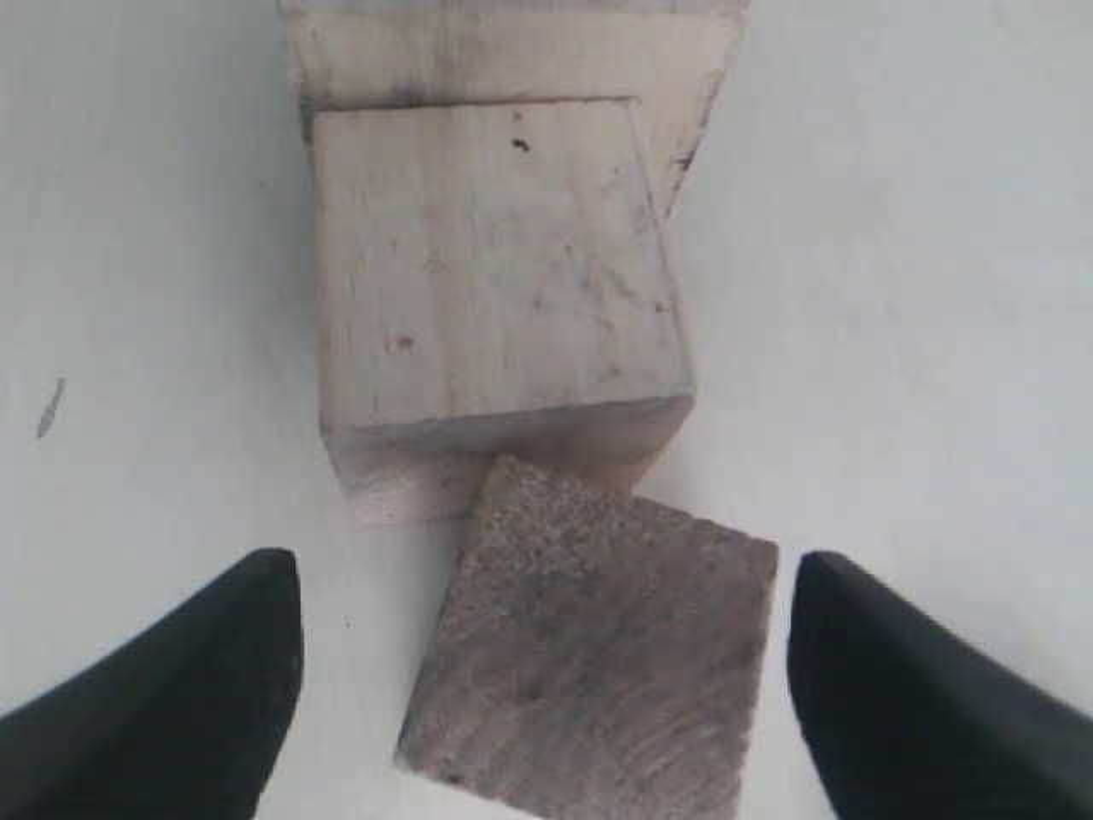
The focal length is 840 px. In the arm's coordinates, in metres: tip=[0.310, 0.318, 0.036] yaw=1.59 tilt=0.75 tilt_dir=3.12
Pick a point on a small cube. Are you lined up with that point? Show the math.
Small cube: at (590, 658)
Spot straight below the gripper: (538, 603)
Offset right in the image ~ 0.007 m
Offset up in the image ~ -0.008 m
Image right, in the arm's axes = (cos(yaw), sin(yaw)) = (cos(1.59), sin(1.59)) = (-0.019, 1.000)
Image up, in the arm's axes = (-sin(yaw), cos(yaw)) = (-1.000, -0.019)
Move = offset right * image right + offset up * image up = 0.007 * (-0.019, 1.000) + (-0.008) * (-1.000, -0.019) = (0.008, 0.007) m
Target = tip + move = (0.310, 0.318) + (0.008, 0.007) = (0.318, 0.325) m
Length of the move = sqrt(0.008**2 + 0.007**2) = 0.011 m
Lined up (within 0.02 m)? 0.011 < 0.02, so yes
